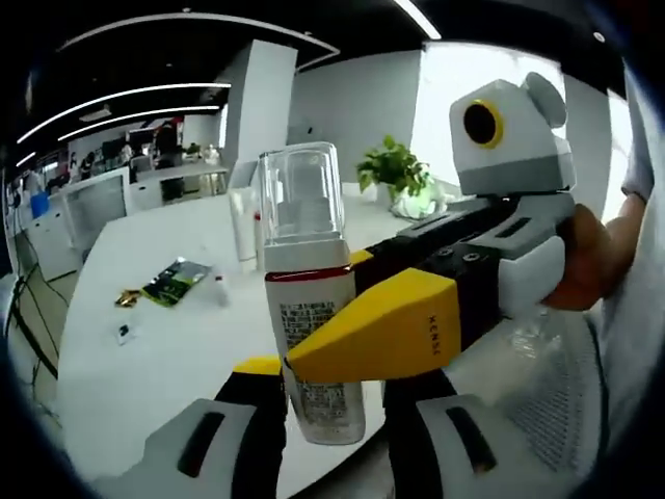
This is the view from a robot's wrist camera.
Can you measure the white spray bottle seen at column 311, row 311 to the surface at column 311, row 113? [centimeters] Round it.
368 cm
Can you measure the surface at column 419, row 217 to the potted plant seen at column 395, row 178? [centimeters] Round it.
23 cm
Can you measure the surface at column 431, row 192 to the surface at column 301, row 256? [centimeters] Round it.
122 cm
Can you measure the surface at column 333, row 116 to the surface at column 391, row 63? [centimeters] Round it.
117 cm
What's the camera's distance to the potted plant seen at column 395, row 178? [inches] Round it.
40 in
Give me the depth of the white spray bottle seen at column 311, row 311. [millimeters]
62 mm
